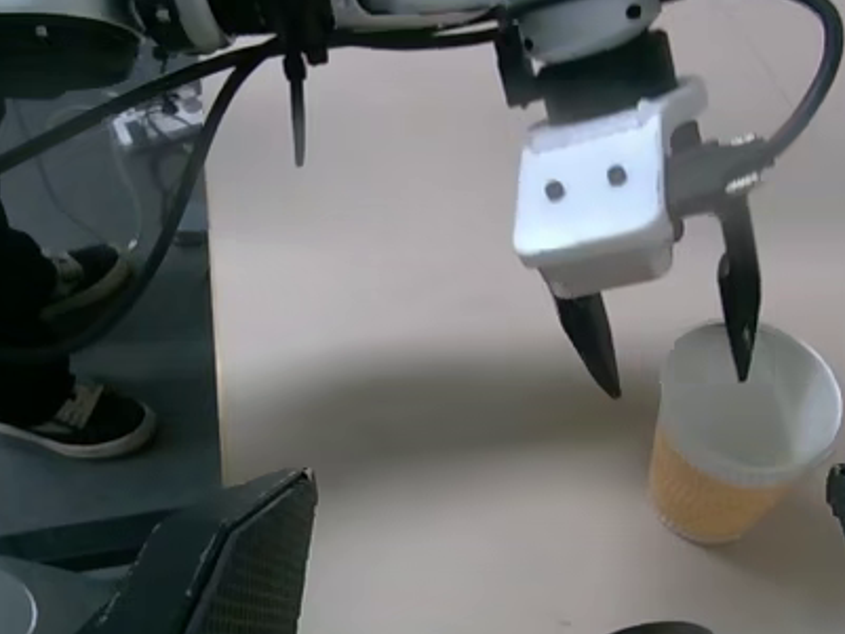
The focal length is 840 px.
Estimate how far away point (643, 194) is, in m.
0.228
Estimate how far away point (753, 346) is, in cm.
33.5
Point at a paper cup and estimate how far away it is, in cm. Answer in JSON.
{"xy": [780, 415], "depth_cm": 33.5}
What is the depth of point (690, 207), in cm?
23.4
